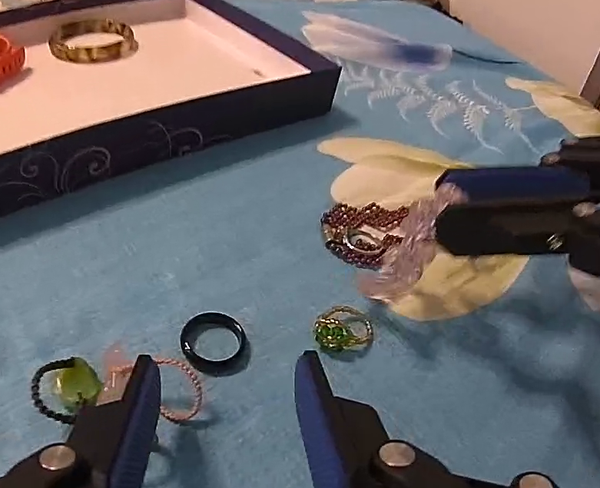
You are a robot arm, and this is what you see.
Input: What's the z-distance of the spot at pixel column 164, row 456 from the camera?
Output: 12.5 centimetres.
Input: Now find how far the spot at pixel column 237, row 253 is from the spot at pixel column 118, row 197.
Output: 5.9 centimetres.
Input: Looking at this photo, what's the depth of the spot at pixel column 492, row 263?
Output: 22.1 centimetres.
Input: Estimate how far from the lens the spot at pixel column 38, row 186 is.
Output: 17.5 centimetres.
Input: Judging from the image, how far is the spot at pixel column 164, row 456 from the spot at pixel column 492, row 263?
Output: 17.3 centimetres.
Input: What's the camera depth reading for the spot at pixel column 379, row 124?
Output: 29.1 centimetres.
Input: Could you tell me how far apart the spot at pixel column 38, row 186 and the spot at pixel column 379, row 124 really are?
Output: 20.4 centimetres.
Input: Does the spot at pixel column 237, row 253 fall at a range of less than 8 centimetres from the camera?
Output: No.
